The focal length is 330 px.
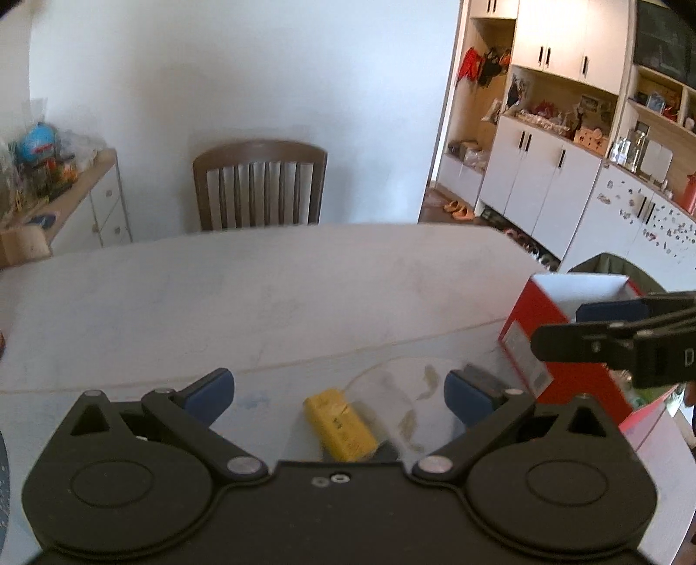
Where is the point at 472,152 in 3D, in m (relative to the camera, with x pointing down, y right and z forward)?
(-1.269, 1.134, 2.502)

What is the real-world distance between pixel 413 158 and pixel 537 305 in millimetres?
1141

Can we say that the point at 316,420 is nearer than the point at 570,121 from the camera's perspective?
Yes

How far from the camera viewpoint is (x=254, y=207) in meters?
1.100

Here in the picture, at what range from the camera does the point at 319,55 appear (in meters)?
0.898

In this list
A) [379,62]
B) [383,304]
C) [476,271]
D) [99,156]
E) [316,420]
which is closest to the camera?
[316,420]

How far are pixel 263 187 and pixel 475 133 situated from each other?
252.6 centimetres

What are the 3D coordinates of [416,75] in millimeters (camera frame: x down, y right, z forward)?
(-871, 290, 1042)

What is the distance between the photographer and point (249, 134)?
1.015 metres

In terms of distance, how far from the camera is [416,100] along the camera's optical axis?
1115 millimetres

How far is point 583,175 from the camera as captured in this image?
5.122 feet

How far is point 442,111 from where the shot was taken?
3.902 feet

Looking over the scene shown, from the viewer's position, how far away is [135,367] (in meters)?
0.305

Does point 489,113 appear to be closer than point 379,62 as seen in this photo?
No

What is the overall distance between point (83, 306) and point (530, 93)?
302.4 cm

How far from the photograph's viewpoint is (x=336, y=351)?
14.44 inches

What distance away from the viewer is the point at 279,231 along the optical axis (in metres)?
0.558

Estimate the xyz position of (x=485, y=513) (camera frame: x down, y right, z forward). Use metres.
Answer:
(0.038, 0.025, 0.043)

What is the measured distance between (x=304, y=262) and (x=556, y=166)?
7.013 feet

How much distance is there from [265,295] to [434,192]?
288.7 centimetres

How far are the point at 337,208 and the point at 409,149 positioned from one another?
40.4 centimetres

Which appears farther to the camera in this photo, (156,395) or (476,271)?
(476,271)

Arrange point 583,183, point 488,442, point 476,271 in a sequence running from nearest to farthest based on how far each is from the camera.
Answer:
1. point 488,442
2. point 476,271
3. point 583,183
